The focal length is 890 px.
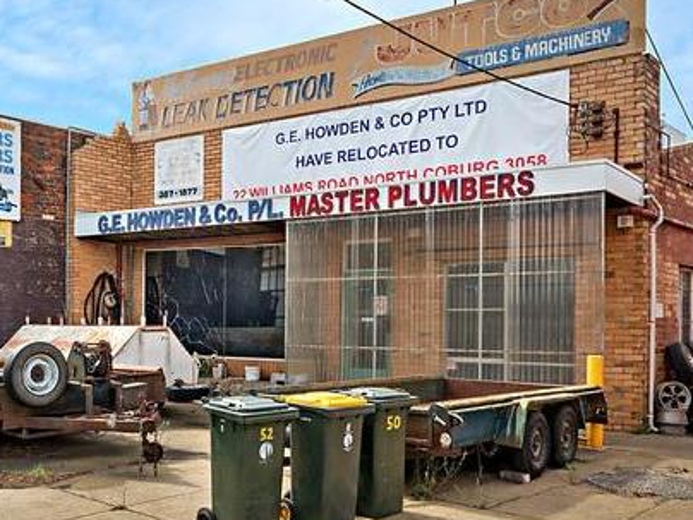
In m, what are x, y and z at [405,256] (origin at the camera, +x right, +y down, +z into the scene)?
(0.82, -0.05, 12.92)

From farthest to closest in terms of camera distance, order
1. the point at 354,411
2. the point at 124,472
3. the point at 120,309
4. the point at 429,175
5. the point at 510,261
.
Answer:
the point at 120,309 → the point at 429,175 → the point at 510,261 → the point at 124,472 → the point at 354,411

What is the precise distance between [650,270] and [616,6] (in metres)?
3.62

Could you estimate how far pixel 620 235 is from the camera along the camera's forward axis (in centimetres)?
1256

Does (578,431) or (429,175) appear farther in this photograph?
(429,175)

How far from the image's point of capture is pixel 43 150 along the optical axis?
16.5m

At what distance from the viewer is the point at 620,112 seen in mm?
12616

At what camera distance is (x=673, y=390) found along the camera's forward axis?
41.1 feet

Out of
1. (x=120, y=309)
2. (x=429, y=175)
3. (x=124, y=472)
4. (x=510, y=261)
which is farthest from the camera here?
(x=120, y=309)

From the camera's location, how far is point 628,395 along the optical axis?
488 inches

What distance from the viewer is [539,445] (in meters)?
9.29

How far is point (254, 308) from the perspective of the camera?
15.9m

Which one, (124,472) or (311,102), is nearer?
(124,472)

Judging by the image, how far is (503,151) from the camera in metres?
13.5

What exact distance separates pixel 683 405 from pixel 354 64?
7335 millimetres

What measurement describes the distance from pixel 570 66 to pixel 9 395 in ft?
29.0

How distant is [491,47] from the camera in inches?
544

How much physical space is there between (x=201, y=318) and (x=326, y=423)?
10314 millimetres

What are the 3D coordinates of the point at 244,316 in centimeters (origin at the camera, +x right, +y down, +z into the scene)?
(-186, 102, 1605)

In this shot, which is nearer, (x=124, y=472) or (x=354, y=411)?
(x=354, y=411)

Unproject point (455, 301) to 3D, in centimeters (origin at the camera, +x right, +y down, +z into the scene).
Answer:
(146, 56, 1252)

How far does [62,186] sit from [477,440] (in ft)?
36.9

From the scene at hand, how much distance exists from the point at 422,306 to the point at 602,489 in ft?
15.0
